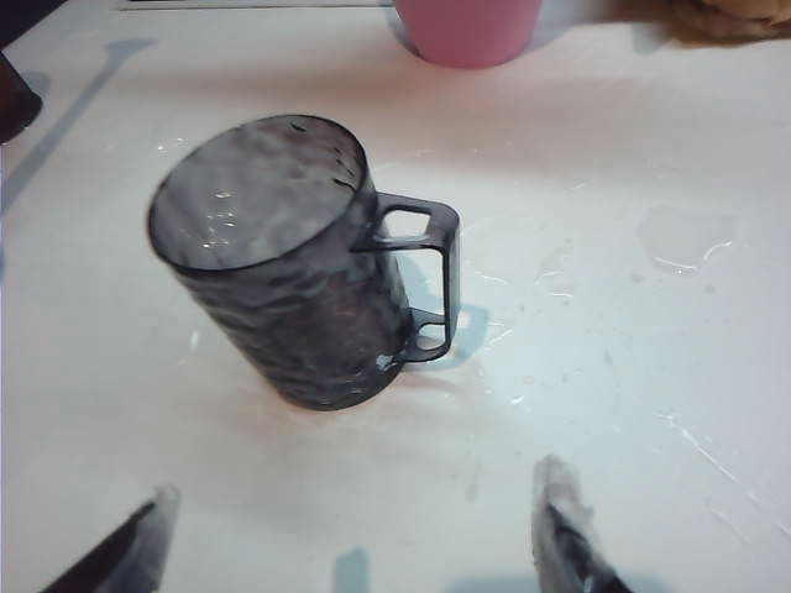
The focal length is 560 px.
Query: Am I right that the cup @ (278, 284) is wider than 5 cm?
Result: yes
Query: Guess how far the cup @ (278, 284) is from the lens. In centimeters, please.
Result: The cup @ (278, 284) sits about 17.3 cm away.
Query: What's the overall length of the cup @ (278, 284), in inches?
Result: It's 4.6 in long.
